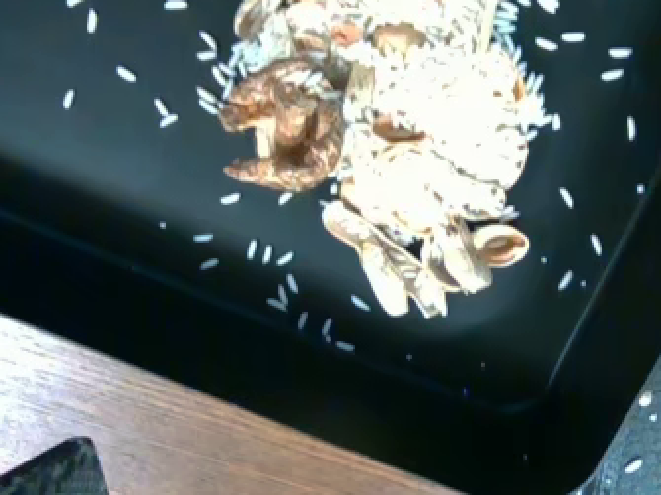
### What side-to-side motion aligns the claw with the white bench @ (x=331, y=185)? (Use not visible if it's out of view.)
not visible

### Please give the horizontal and the vertical move that line up the jaws with the rectangular tray @ (x=4, y=144). (Use not visible if it's out of view.)
It needs 0.136 meters to the left and 0.010 meters up.

